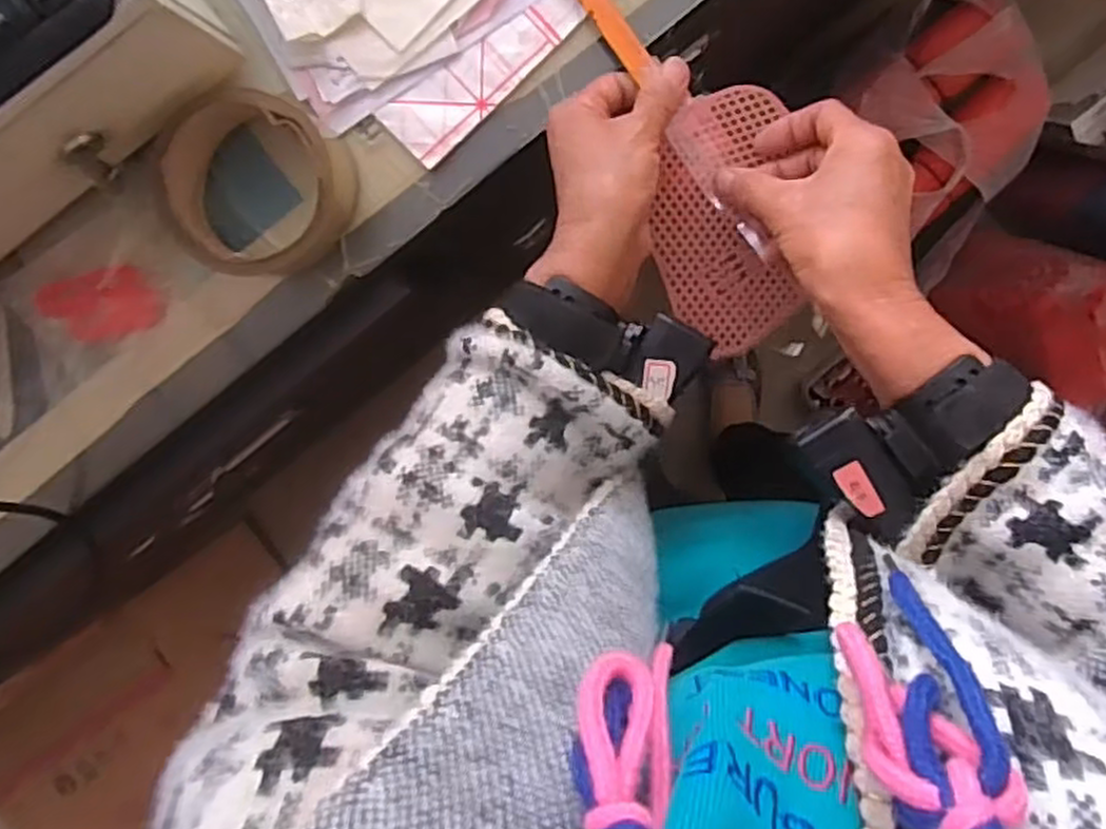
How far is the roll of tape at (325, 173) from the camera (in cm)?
40.5
